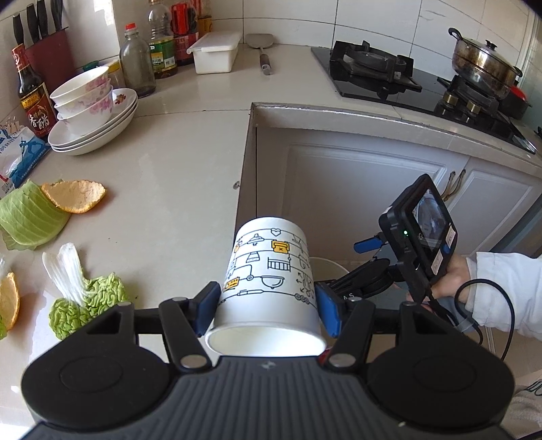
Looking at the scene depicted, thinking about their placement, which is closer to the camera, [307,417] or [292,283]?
[307,417]

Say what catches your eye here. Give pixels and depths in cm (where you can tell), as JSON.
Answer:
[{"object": "cabbage leaf", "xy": [28, 216]}, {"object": "white paper cup", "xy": [271, 280], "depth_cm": 12.3}, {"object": "pot", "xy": [481, 64]}, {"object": "white sleeve", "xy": [504, 290]}, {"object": "white box", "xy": [214, 52], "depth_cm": 46.1}]

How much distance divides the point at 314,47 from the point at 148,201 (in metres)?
0.80

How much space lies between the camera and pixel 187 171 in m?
0.30

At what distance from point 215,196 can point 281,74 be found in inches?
16.28

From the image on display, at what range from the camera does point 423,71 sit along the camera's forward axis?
71.1 centimetres

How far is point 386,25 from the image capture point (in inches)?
24.67

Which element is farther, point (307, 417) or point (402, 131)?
point (402, 131)

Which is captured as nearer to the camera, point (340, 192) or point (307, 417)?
point (307, 417)

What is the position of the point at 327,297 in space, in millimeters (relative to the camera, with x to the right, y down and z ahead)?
(29, 34, 118)

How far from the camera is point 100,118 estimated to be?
310 millimetres

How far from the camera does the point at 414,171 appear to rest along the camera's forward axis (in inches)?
22.67

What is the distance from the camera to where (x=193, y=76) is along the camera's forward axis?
0.51 m

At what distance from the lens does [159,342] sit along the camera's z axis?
17.6 centimetres

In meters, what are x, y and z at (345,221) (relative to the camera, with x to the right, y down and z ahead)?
(0.242, -0.019, 0.767)

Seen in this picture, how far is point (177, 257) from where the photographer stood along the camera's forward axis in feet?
0.74

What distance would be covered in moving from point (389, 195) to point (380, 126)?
0.27 meters

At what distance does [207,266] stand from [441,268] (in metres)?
0.22
